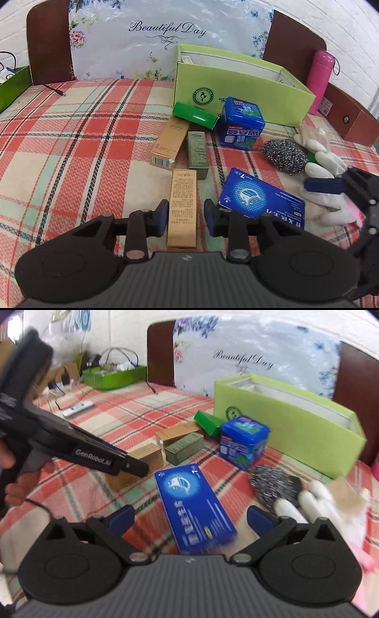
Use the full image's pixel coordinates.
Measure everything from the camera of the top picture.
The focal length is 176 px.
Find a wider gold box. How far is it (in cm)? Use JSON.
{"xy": [169, 142], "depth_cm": 21.0}
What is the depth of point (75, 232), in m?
0.071
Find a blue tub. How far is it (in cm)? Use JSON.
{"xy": [241, 126], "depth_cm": 22.3}
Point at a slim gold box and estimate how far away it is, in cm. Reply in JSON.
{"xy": [183, 208], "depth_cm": 13.7}
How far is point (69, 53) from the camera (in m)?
0.309
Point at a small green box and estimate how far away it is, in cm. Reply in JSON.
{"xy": [194, 115], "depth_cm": 23.1}
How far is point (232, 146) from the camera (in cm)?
25.3
